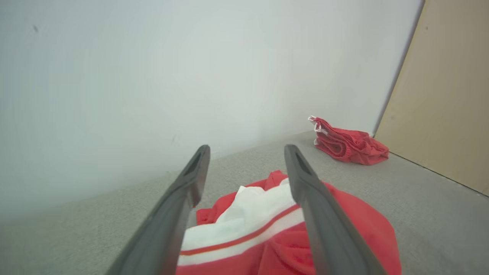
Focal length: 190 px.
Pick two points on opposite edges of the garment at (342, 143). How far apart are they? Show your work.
Physical span ~ 17.4 cm
Edge pixels: (316, 135), (388, 157)
Span in the image = sqrt((388 - 316)**2 + (157 - 135)**2) = 75 px
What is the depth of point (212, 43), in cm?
43.4
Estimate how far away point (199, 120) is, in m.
0.501
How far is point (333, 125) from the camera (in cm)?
89.8
